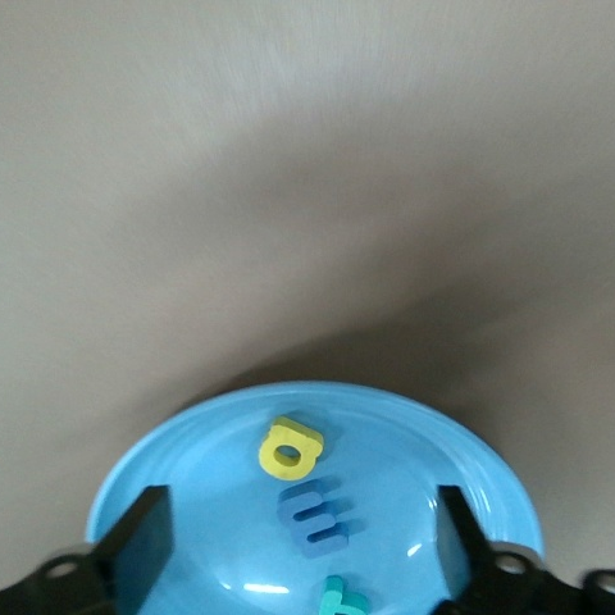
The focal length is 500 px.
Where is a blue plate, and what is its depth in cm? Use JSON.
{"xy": [238, 563], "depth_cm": 23.8}
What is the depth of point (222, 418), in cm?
20.2
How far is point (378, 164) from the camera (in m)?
0.178
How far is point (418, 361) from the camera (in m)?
0.205
